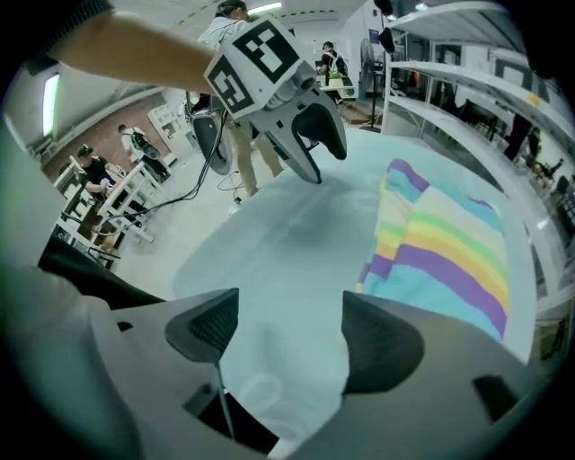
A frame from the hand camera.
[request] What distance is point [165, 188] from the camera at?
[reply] 224.6 cm
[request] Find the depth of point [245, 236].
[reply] 20.6 cm
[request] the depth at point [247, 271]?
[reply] 17.2 cm
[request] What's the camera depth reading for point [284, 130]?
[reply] 13.0 cm
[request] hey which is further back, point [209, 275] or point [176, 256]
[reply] point [176, 256]
